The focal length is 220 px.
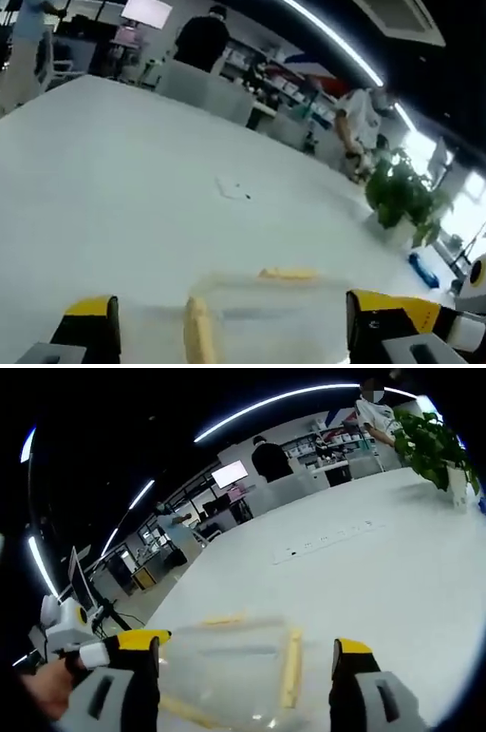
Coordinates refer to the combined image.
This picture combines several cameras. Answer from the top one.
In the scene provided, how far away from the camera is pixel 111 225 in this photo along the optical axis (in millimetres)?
206

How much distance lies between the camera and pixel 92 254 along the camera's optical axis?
16.5 centimetres

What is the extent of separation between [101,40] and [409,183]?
451.8cm

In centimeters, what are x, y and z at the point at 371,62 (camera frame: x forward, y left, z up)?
(341.8, -254.0, 236.9)

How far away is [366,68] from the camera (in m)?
3.50

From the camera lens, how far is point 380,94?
4.510ft

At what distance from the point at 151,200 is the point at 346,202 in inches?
28.36

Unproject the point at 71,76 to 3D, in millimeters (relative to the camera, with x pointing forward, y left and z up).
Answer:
(1240, 1348, 868)

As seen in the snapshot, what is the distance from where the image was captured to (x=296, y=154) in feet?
3.42

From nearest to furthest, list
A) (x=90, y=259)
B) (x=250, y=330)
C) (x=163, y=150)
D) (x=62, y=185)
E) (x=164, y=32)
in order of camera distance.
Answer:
(x=90, y=259) < (x=250, y=330) < (x=62, y=185) < (x=163, y=150) < (x=164, y=32)

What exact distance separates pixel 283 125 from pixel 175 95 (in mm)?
1707

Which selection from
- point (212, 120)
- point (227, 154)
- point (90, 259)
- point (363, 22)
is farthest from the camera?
point (363, 22)

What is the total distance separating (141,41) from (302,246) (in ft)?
9.38

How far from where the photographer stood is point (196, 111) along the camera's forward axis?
840mm

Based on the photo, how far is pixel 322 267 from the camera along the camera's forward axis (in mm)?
335

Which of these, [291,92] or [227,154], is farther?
[291,92]

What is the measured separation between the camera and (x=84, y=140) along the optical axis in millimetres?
303

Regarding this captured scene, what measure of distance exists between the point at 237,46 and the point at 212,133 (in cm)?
457.8

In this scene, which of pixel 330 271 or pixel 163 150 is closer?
pixel 330 271

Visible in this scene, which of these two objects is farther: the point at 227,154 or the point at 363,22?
the point at 363,22

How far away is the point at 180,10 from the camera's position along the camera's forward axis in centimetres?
344.7

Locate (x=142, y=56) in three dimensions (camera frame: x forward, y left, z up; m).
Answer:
(3.570, 1.916, 2.493)

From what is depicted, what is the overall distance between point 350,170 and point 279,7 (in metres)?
4.06
